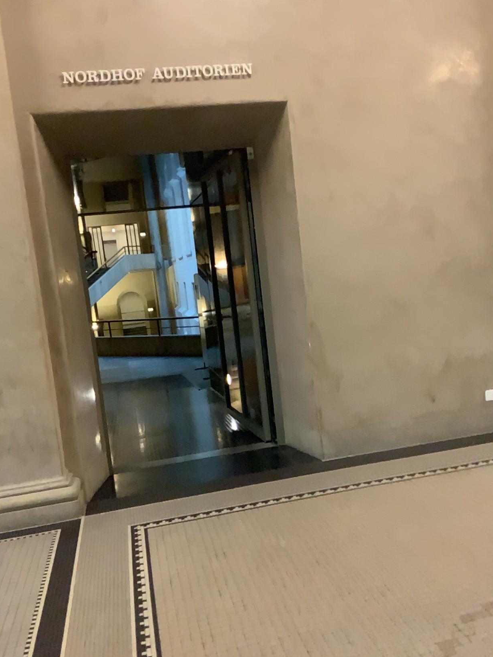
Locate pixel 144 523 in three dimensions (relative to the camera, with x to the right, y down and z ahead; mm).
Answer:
(-631, 1215, 3972)

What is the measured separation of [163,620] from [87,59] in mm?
3546

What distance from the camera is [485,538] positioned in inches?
129

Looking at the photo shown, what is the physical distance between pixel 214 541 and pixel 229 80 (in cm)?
312

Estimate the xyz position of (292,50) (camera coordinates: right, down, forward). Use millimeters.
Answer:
(341, -2049, 4705)

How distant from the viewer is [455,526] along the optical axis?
11.3ft

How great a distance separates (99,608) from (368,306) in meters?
2.92

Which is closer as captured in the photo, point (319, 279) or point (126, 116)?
point (126, 116)

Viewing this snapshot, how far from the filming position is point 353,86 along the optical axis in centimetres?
484

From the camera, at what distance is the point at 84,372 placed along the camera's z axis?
192 inches

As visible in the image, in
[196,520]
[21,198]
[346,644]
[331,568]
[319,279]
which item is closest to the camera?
[346,644]

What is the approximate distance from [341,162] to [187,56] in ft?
4.40

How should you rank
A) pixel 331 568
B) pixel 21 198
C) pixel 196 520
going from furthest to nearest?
pixel 21 198 → pixel 196 520 → pixel 331 568

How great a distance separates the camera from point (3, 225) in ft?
13.7

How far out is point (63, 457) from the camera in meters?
4.37

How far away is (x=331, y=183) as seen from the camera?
4.78m

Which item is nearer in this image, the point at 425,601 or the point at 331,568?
the point at 425,601

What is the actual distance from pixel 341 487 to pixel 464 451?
1.11 m

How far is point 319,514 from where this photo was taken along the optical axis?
383 centimetres

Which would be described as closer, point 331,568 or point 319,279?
point 331,568

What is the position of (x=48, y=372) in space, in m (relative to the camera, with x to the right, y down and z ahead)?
(-1.34, 0.30, 4.33)

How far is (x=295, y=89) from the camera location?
4689 mm

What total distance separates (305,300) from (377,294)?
0.59m
